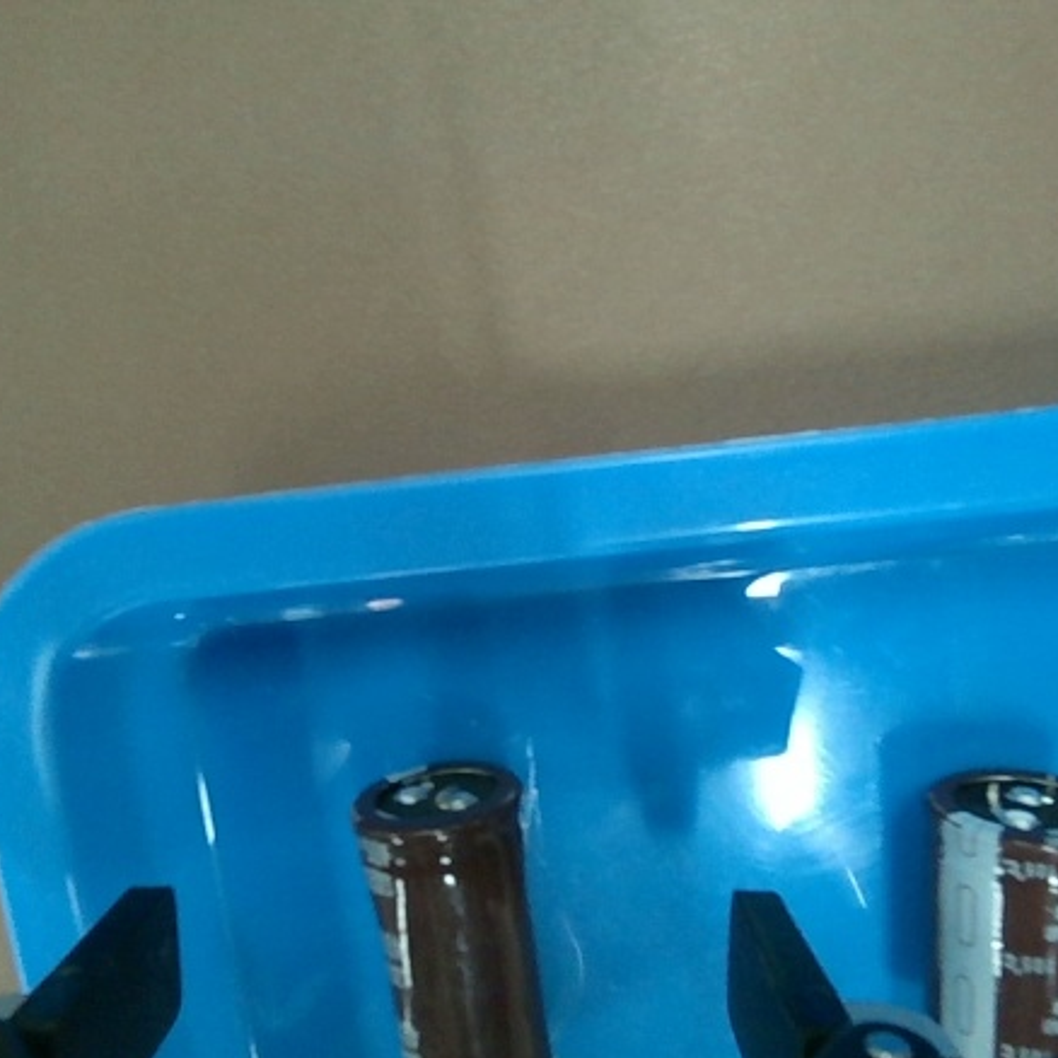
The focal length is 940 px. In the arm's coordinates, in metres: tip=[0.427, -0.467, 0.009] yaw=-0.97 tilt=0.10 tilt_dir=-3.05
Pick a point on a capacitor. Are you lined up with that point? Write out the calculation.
Capacitor: pixel (457, 952)
Where the gripper would land: (453, 944)
Gap right in the image ≈ 0.003 m
Gap up in the image ≈ 0.006 m
Image right, in the arm's axes = (cos(yaw), sin(yaw)) = (cos(-0.97), sin(-0.97)) = (0.565, -0.825)
Image up, in the arm's axes = (-sin(yaw), cos(yaw)) = (0.825, 0.565)
Move = gap right × image right + gap up × image up = 0.003 × (0.565, -0.825) + 0.006 × (0.825, 0.565) = (0.007, 0.001) m
Goal = tip + move = (0.427, -0.467) + (0.007, 0.001) = (0.434, -0.466) m
Length of the move = √(0.007² + 0.001²) = 0.007 m
Lined up (within 0.02 m)? 0.007 < 0.02, so yes
